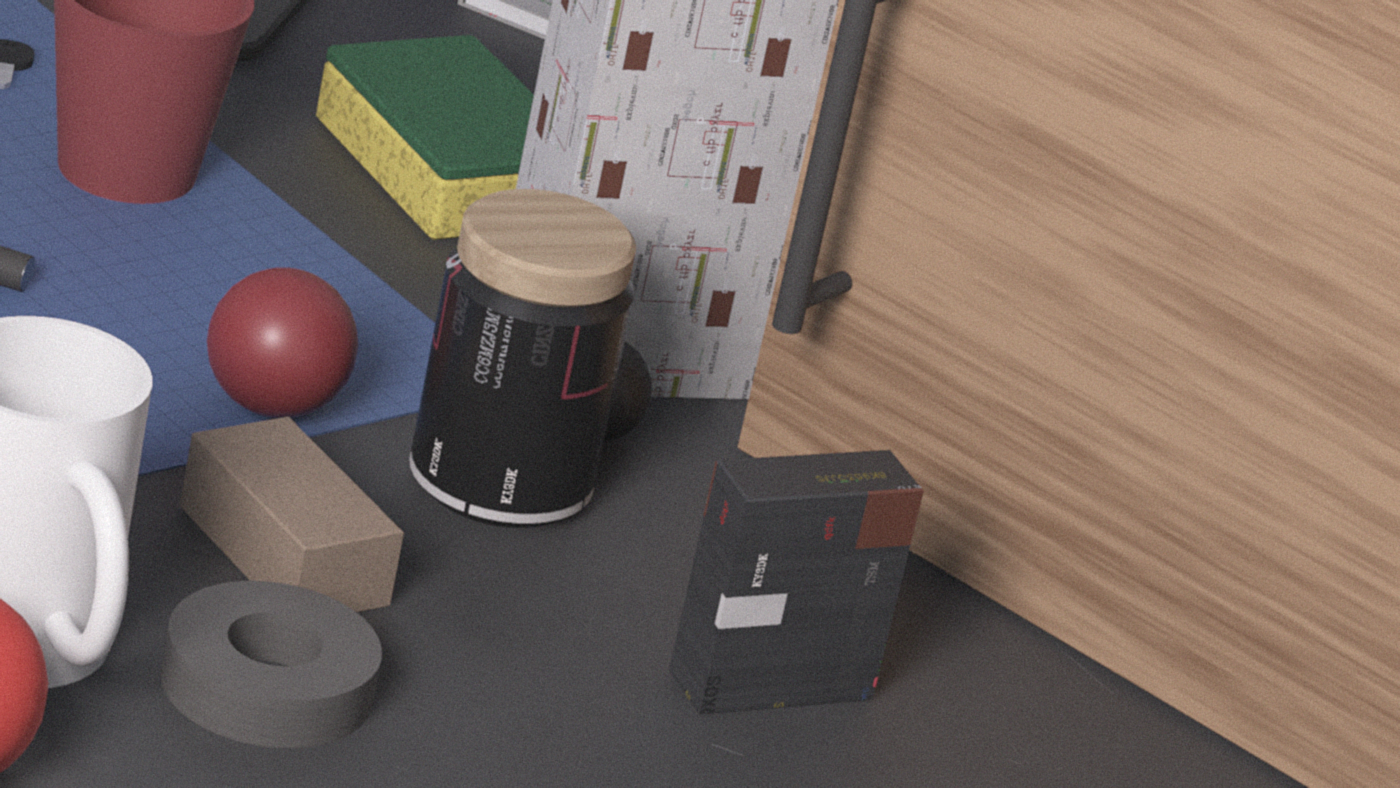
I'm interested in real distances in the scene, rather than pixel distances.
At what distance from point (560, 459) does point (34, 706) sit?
27.0cm

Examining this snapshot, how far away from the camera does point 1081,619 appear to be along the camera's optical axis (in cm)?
177.2

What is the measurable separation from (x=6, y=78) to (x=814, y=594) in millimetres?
484

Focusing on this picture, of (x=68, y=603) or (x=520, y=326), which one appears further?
(x=520, y=326)

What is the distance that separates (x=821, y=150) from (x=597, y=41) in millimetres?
106

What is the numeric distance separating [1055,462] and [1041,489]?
1.3 centimetres

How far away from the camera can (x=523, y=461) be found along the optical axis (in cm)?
176.0

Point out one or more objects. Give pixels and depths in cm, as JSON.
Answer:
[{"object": "jar", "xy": [524, 358], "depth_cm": 174.0}, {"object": "ball", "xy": [282, 342], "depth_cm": 178.0}]

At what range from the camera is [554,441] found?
69.27 inches

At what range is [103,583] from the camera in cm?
158.0

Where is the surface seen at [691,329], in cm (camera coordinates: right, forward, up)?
(-0.3, 187.1, 2.4)

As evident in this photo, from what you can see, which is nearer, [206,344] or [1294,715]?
[1294,715]

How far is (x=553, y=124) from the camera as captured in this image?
184.8 cm

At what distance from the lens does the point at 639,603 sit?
5.751 feet

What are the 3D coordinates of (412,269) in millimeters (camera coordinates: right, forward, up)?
(-111, 1935, 48)

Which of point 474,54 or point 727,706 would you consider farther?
point 474,54

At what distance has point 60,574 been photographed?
161.4cm

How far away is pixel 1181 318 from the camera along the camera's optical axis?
1708mm
